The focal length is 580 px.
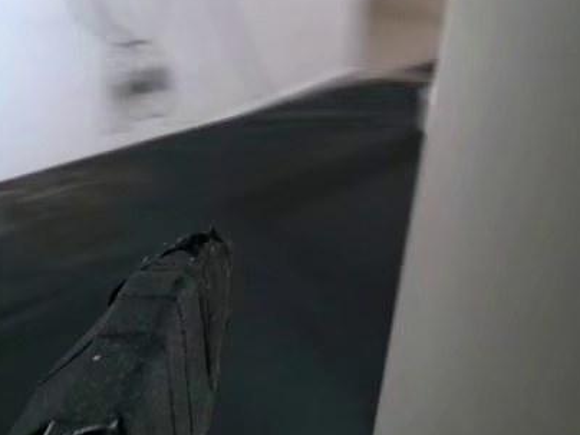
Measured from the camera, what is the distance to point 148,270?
0.294ft

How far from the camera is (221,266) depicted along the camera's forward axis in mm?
100

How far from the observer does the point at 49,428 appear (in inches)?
2.53

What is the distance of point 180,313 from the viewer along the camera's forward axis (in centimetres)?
7.9

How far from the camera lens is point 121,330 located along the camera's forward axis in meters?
0.075

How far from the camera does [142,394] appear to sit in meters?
0.067

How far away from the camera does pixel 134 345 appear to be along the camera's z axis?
2.82 inches

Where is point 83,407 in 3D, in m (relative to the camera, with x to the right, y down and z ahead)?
(-0.022, 0.020, 0.065)

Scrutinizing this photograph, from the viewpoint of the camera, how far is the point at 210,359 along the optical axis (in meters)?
0.088

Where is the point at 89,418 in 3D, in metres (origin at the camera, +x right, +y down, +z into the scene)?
(-0.021, 0.021, 0.063)

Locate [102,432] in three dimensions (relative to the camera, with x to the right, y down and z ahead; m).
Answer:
(-0.019, 0.022, 0.062)

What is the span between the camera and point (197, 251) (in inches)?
3.68
